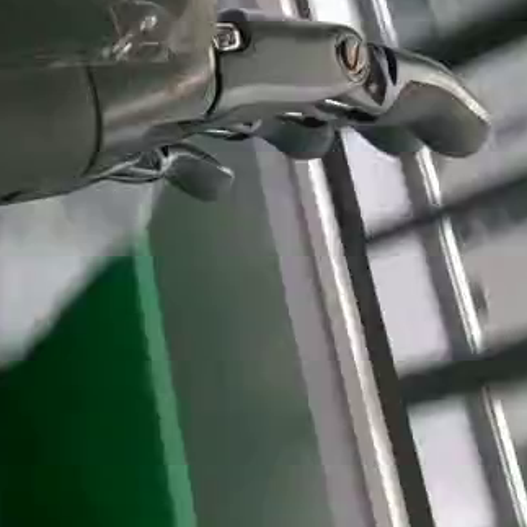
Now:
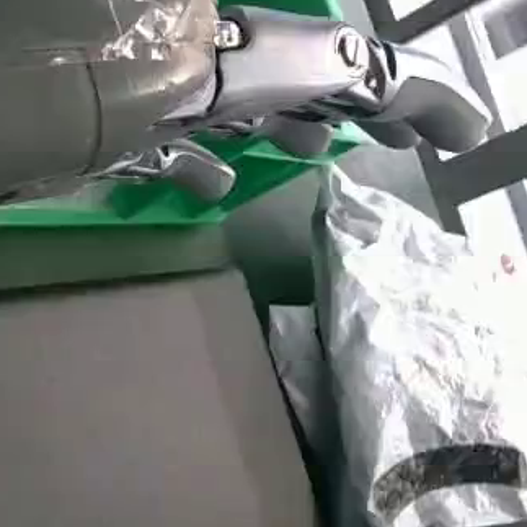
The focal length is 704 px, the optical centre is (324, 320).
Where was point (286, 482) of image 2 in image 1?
out of view
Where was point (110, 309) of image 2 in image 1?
out of view
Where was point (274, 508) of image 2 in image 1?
out of view
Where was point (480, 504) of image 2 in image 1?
out of view
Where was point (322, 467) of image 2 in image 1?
out of view
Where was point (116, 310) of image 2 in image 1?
out of view
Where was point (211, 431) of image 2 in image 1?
out of view
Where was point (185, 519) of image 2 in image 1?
out of view
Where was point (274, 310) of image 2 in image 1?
out of view
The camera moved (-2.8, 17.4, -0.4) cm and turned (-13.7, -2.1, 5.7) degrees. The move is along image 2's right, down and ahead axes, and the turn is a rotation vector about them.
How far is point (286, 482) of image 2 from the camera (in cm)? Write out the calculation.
In image 1: out of view, so can't triangulate
Estimated depth ≈ 32.6 cm
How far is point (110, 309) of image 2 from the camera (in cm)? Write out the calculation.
In image 1: out of view, so can't triangulate
Estimated depth ≈ 26.8 cm
